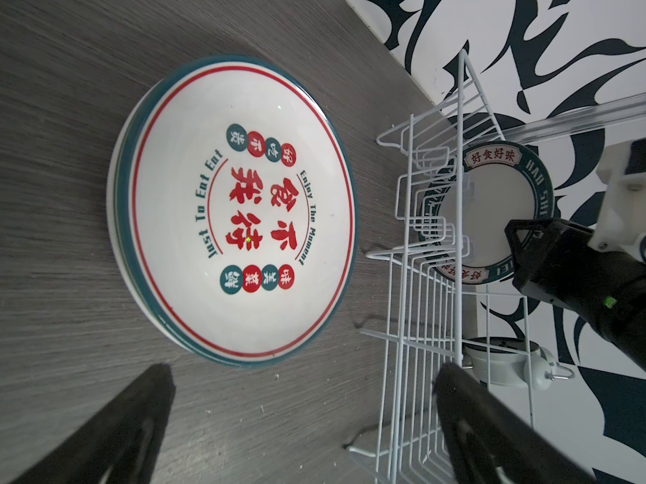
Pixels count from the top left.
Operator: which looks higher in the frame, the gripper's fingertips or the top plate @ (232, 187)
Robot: the top plate @ (232, 187)
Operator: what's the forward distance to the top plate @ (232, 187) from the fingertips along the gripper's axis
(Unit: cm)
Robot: ~13.1cm
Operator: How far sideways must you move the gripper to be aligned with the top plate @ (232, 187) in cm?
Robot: left by 4.7cm
